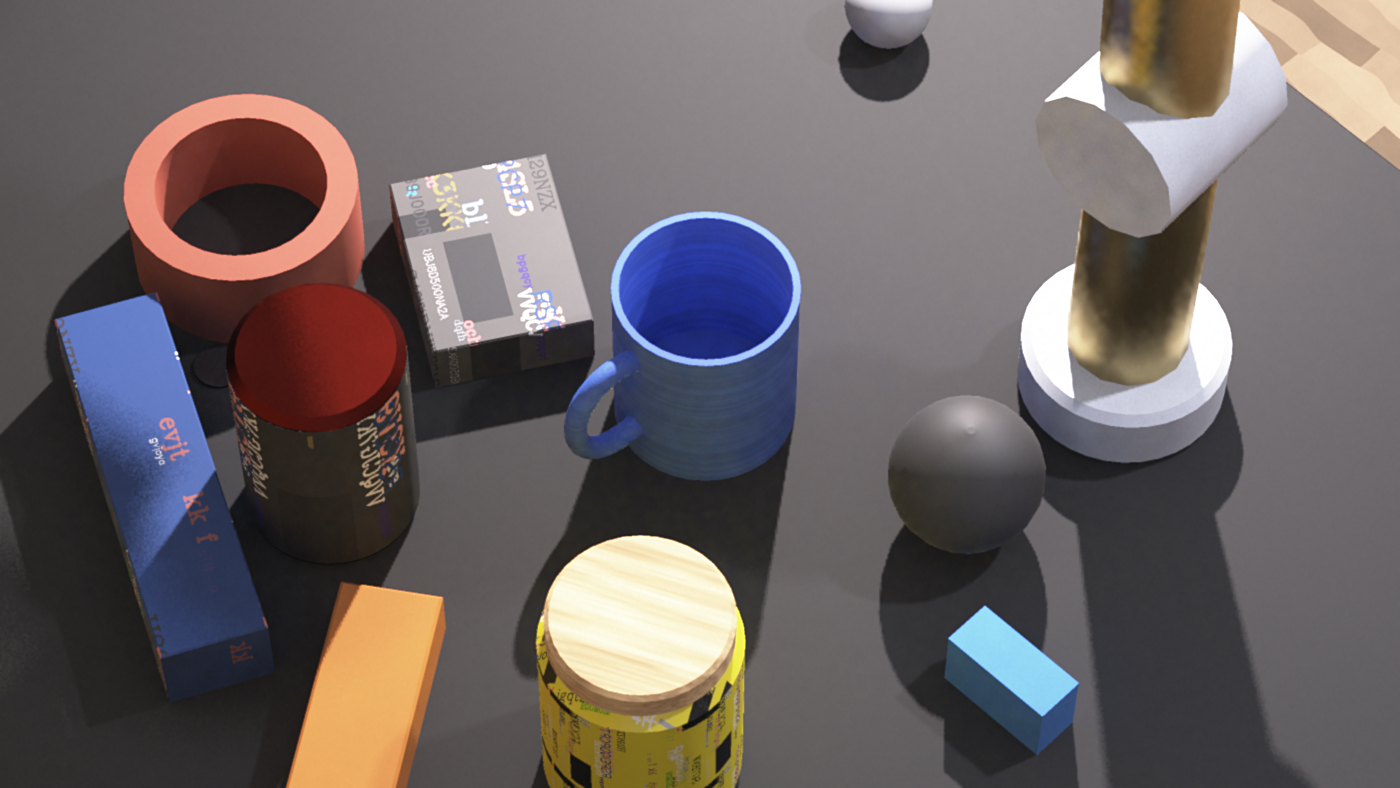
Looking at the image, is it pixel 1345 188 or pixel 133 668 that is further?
pixel 1345 188

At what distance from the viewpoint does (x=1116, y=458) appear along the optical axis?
178.3cm

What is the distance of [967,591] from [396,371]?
0.264 m

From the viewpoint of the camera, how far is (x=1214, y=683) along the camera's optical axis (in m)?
1.728

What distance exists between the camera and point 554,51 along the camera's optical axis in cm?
191.7

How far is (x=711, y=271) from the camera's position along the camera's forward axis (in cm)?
178.7

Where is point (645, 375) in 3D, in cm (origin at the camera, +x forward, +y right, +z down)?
(173.4, -2.3, -0.8)

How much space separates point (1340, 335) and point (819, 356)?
0.757 ft

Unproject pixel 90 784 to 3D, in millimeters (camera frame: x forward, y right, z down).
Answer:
(1699, -250, 160)

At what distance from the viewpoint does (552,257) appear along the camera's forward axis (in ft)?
5.959

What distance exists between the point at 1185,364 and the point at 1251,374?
52 mm

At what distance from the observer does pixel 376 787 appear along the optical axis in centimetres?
166.8

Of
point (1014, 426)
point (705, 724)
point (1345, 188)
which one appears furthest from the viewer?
point (1345, 188)

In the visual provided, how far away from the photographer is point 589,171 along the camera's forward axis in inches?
73.94

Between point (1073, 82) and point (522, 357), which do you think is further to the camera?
point (522, 357)

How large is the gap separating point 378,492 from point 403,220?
0.158 m

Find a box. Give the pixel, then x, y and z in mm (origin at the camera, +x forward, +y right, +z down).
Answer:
(165,498), at (1733, -224, 44)

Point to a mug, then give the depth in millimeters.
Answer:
[703,315], 1814 millimeters

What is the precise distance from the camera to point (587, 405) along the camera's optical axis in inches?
67.88
